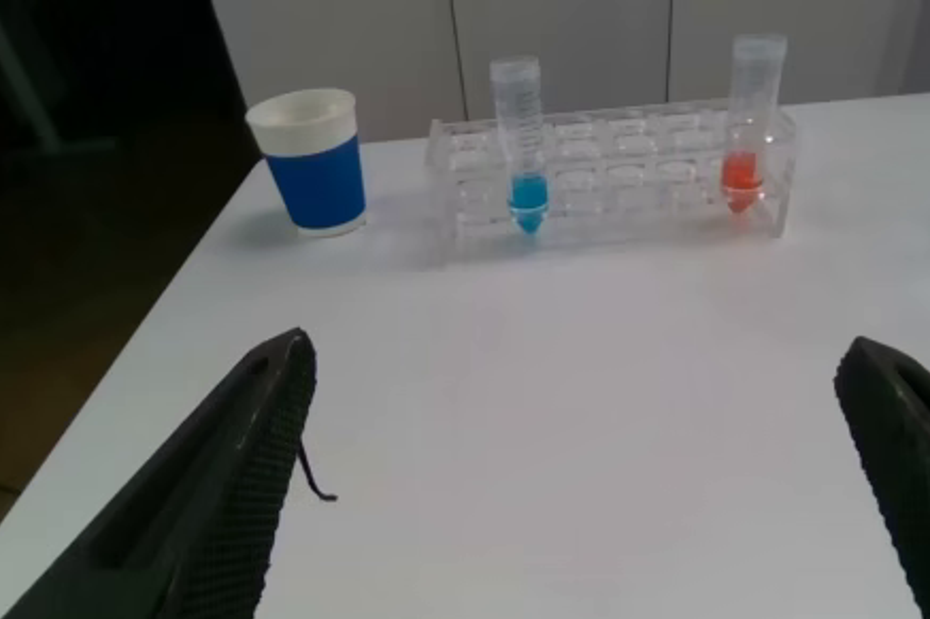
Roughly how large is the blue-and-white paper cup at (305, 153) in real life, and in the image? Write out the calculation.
Actual span ~ 10.5 cm
Edge pixels: (299, 93), (314, 234)
Apparent span = sqrt((314 - 299)**2 + (234 - 93)**2) = 142 px
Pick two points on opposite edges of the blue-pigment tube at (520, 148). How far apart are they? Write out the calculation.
Actual span ~ 11.1 cm
Edge pixels: (514, 57), (526, 231)
Apparent span = sqrt((526 - 514)**2 + (231 - 57)**2) = 174 px
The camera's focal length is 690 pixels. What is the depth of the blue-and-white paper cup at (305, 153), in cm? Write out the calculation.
Distance = focal length * actual span / apparent span = 690 * 10.5 / 142 = 51.0 cm
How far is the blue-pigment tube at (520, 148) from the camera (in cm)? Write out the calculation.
Distance = focal length * actual span / apparent span = 690 * 11.1 / 174 = 44.0 cm
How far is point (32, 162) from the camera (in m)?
2.848
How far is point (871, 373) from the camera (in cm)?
10.6
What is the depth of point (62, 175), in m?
2.698
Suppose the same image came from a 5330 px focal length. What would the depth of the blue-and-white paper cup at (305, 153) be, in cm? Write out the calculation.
Distance = focal length * actual span / apparent span = 5330 * 10.5 / 142 = 394.1 cm
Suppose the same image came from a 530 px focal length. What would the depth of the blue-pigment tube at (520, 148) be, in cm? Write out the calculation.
Distance = focal length * actual span / apparent span = 530 * 11.1 / 174 = 33.8 cm
